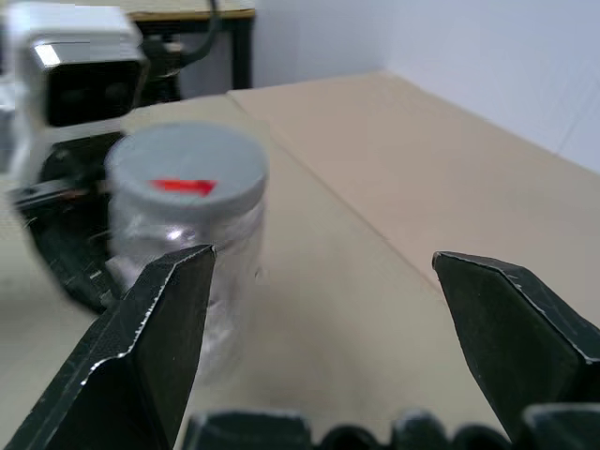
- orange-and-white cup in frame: False
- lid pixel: [187, 176]
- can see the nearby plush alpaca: False
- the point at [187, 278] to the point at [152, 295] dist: 14 millimeters
